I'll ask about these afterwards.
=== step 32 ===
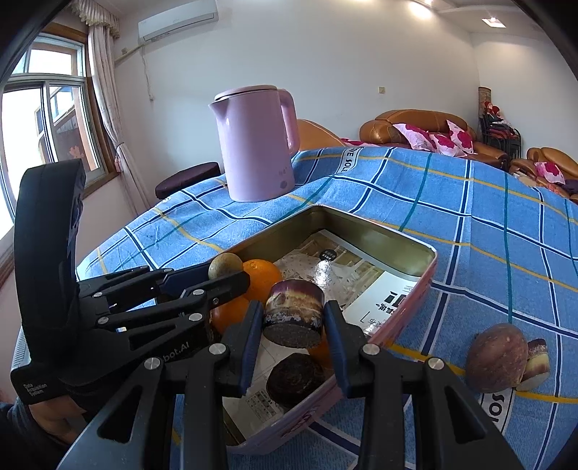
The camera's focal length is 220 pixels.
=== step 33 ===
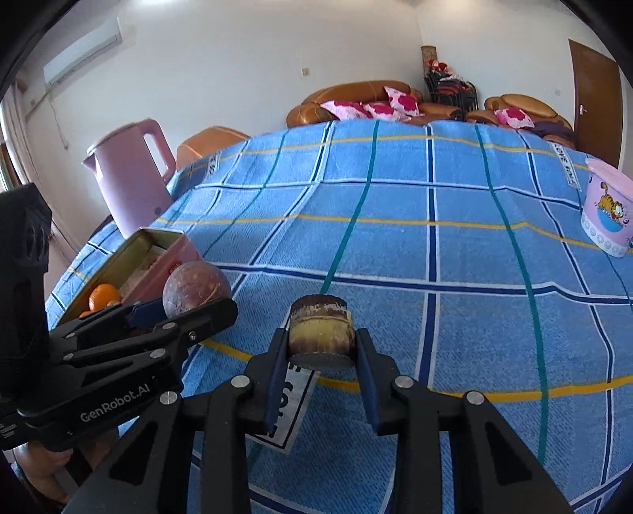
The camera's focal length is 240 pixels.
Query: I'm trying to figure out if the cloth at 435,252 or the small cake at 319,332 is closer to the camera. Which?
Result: the small cake
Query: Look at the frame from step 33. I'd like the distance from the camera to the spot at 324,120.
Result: 1.992m
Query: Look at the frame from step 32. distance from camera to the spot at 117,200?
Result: 1.514m
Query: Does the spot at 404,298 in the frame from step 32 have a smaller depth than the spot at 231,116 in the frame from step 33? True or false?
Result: true
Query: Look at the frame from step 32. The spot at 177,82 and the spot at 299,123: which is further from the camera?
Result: the spot at 177,82
